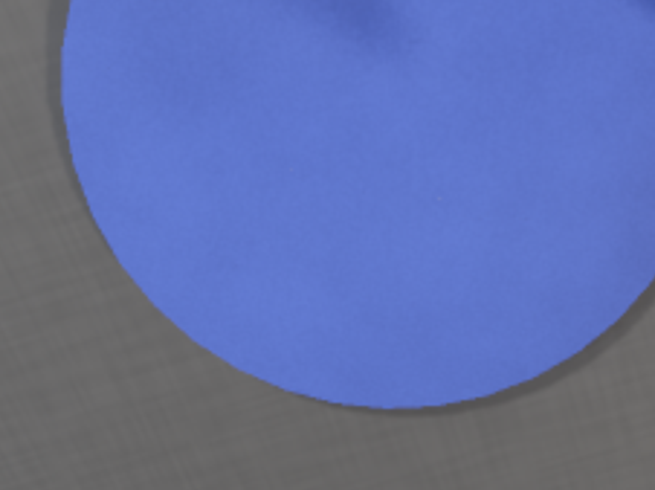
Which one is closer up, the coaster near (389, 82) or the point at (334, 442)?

The coaster near (389, 82)

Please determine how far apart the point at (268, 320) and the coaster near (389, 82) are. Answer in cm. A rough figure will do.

4 centimeters

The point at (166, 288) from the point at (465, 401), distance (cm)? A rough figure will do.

5 centimeters

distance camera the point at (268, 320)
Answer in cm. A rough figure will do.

18 centimeters

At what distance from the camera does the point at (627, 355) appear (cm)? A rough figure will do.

18 centimeters

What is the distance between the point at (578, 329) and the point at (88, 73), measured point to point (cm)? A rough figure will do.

9 centimeters

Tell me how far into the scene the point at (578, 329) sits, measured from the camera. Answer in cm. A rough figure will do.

17 centimeters

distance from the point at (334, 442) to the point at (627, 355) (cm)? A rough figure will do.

5 centimeters

